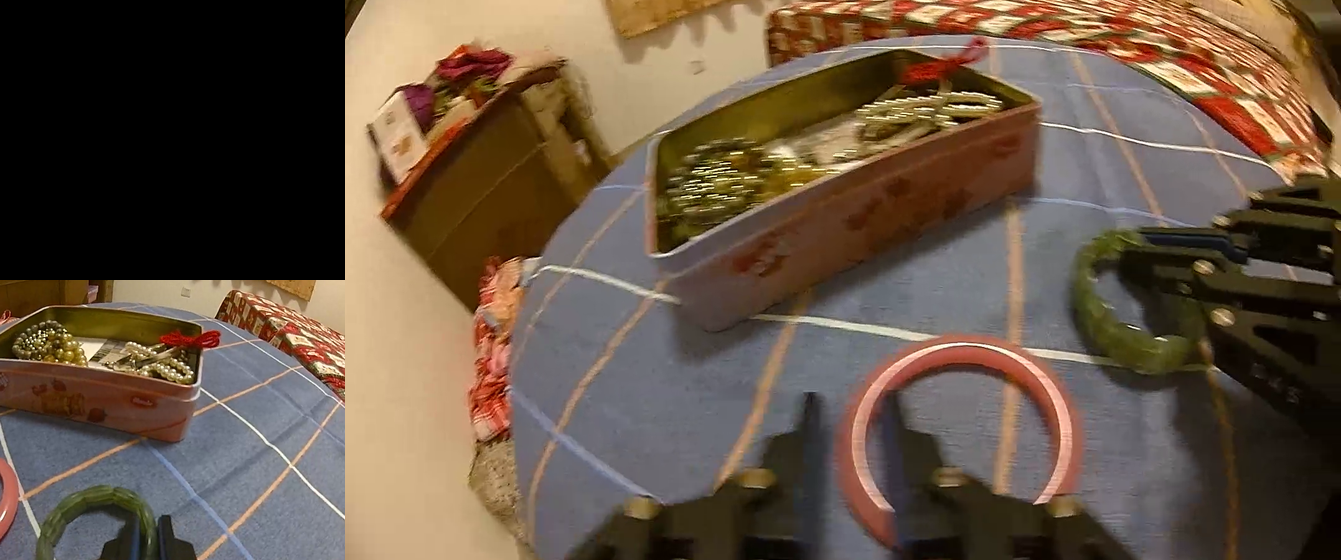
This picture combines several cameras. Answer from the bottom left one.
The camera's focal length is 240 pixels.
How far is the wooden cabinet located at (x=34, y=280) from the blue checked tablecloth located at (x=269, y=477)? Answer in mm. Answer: In the real scene, the wooden cabinet located at (x=34, y=280) and the blue checked tablecloth located at (x=269, y=477) are separated by 1296 mm, point to point.
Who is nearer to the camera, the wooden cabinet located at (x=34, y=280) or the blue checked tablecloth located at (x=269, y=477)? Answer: Between the blue checked tablecloth located at (x=269, y=477) and the wooden cabinet located at (x=34, y=280), the nearer to the camera turns out to be the blue checked tablecloth.
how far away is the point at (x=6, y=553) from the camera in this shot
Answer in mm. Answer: In this image, the depth of the point at (x=6, y=553) is roughly 88 mm.
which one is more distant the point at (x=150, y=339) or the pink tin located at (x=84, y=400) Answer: Of the point at (x=150, y=339) and the pink tin located at (x=84, y=400), the camera is farther from the point at (x=150, y=339).
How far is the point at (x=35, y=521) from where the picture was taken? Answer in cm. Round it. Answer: The distance from the camera to the point at (x=35, y=521) is 11 cm.
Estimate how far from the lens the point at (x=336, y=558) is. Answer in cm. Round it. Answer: In camera coordinates, the point at (x=336, y=558) has a depth of 12 cm.
